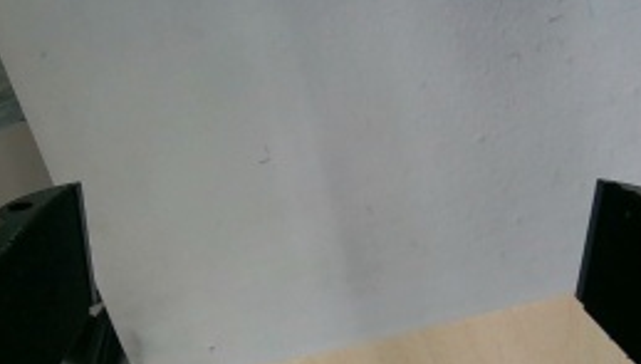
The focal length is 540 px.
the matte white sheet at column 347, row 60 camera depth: 23 cm
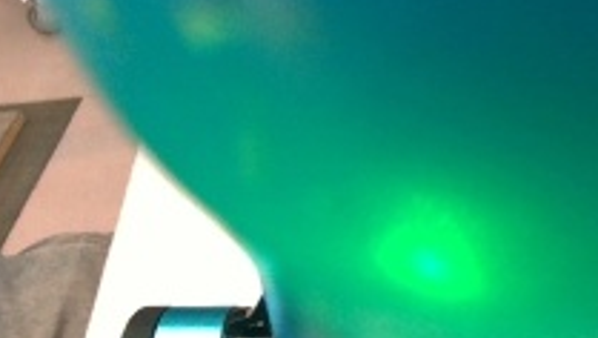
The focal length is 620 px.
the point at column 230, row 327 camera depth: 9 cm
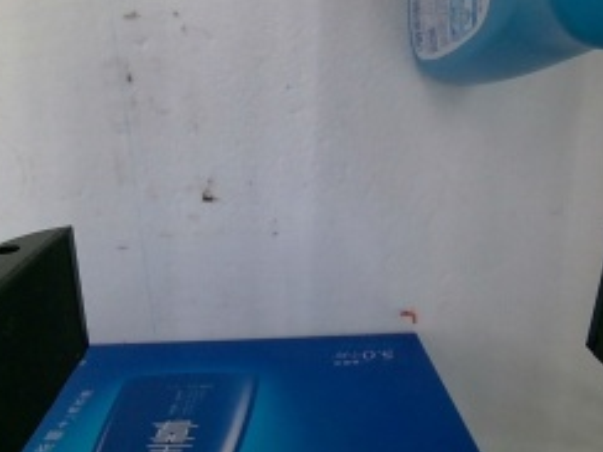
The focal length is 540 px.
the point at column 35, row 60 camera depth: 28 cm
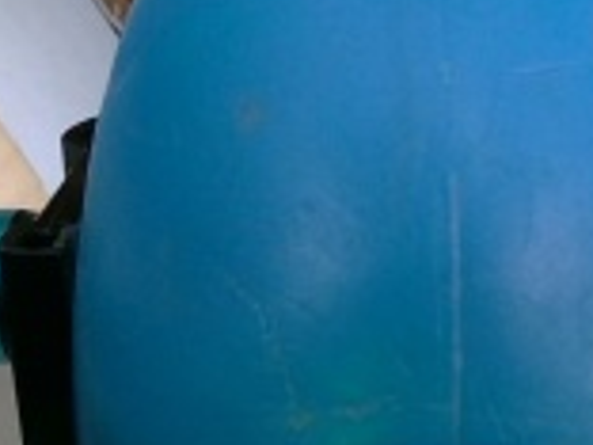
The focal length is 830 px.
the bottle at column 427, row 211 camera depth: 7 cm
